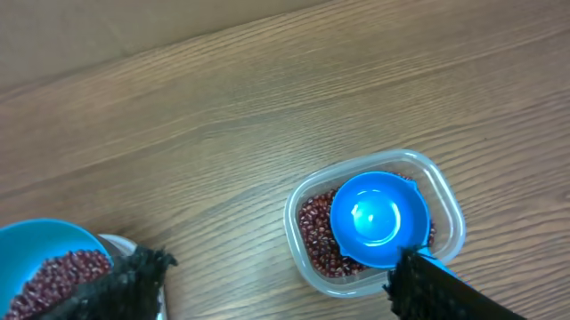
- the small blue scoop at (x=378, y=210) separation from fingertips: 22.1 centimetres
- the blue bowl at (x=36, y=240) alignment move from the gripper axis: 23.6 centimetres left, then 11.3 centimetres down
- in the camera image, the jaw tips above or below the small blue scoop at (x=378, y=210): below
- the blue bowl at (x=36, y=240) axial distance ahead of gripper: 14.3 centimetres
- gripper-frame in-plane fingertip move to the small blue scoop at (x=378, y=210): 9.6 centimetres right, then 9.8 centimetres down
